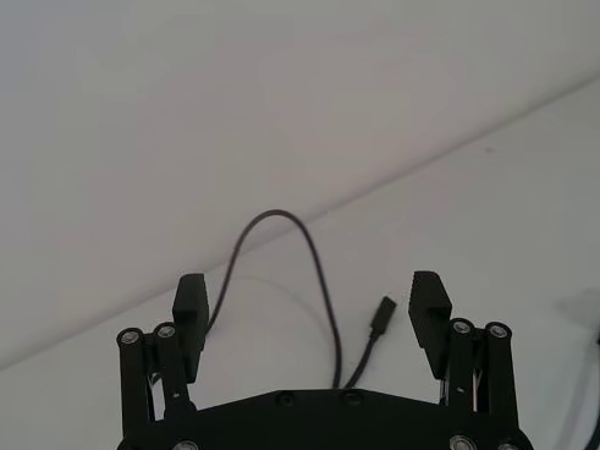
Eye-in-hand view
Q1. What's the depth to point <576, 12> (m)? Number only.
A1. 0.686

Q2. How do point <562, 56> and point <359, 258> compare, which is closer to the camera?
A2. point <359, 258>

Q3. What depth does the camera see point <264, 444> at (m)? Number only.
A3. 0.109

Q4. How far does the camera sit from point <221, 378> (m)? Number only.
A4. 0.396

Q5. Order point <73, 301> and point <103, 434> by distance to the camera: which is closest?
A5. point <103, 434>

